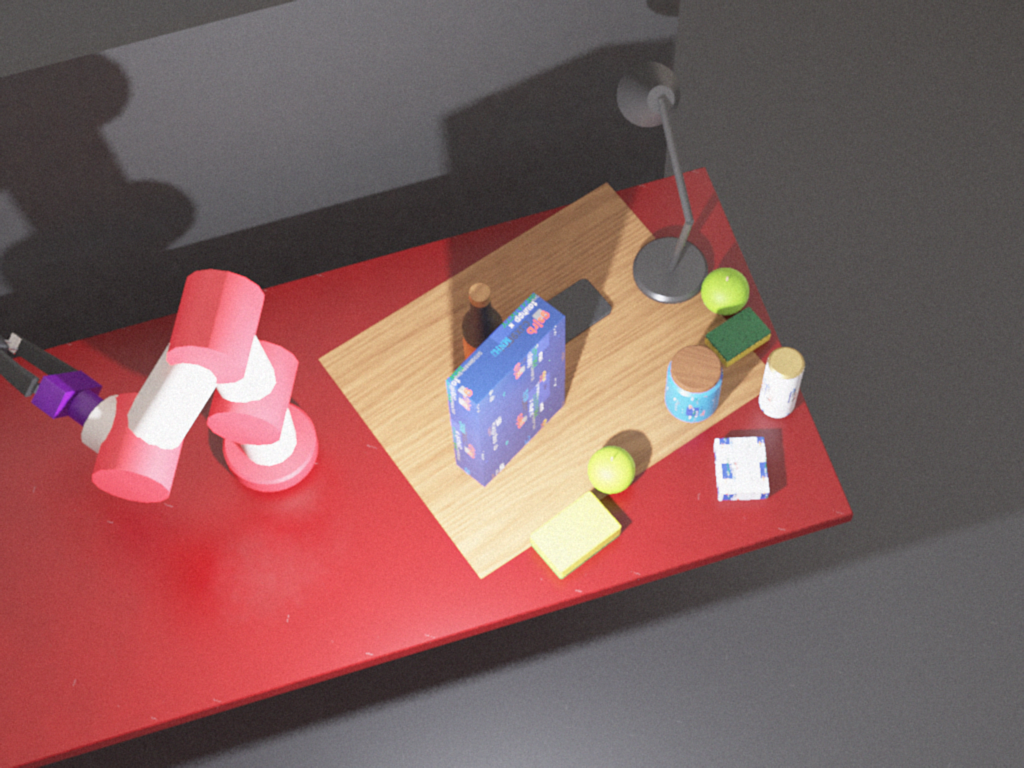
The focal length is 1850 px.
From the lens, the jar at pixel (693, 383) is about 2.68 meters away.
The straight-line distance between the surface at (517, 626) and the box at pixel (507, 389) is 0.85 meters.
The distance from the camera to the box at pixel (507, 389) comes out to 2.54 meters.
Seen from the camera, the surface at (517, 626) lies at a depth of 3.28 meters.
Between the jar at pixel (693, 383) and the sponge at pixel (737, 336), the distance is 0.17 meters.
